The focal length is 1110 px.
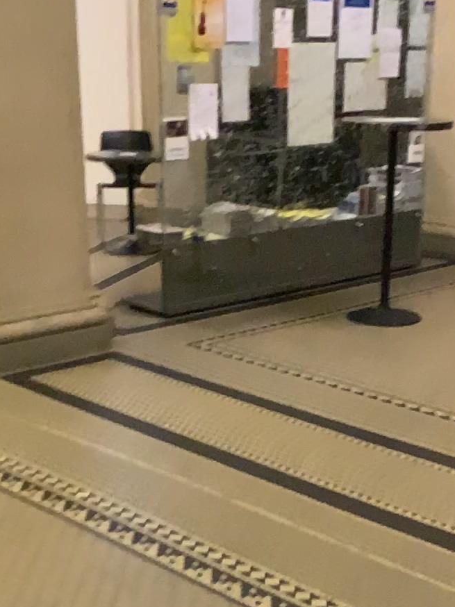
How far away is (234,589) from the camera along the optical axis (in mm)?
3164

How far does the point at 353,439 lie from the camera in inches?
173

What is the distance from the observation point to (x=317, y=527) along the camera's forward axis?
11.8ft

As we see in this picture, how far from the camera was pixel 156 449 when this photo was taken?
169 inches

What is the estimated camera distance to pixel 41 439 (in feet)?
14.3
